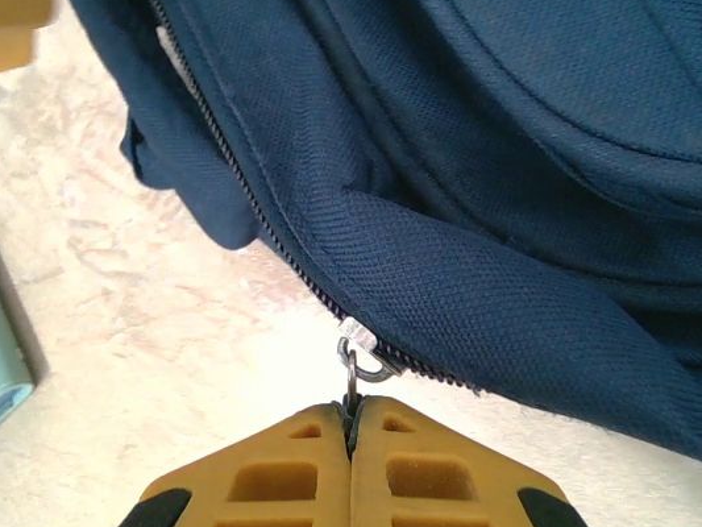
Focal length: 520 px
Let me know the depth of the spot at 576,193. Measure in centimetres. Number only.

10.9

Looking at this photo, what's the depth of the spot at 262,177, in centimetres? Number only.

10.0

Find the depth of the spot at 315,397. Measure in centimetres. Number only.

17.6

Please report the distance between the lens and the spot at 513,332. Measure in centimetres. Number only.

8.9

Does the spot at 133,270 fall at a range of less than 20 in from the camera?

Yes

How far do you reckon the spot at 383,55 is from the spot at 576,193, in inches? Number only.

2.0

